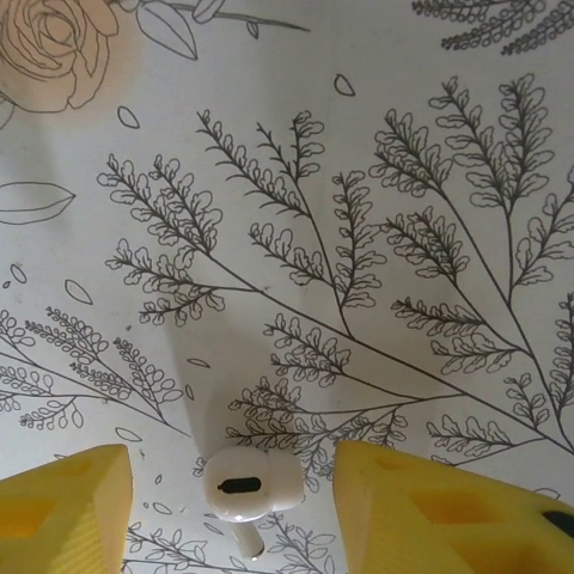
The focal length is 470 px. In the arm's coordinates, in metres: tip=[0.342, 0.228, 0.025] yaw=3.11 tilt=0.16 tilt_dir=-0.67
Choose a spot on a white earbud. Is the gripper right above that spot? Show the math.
White earbud: at (251, 483)
Spot straight below the gripper: (239, 425)
Offset right in the image ≈ 0.004 m
Offset up in the image ≈ -0.010 m
Image right, in the arm's axes = (cos(yaw), sin(yaw)) = (cos(3.11), sin(3.11)) = (-1.000, 0.032)
Image up, in the arm's axes = (-sin(yaw), cos(yaw)) = (-0.032, -1.000)
Move = offset right * image right + offset up * image up = 0.004 * (-1.000, 0.032) + (-0.010) * (-0.032, -1.000) = (-0.004, 0.010) m
Target = tip + move = (0.342, 0.228) + (-0.004, 0.010) = (0.338, 0.238) m
Distance to move = sqrt((-0.004)^2 + 0.010^2) = 0.011 m
Lined up (within 0.02 m)? 0.011 < 0.02, so yes
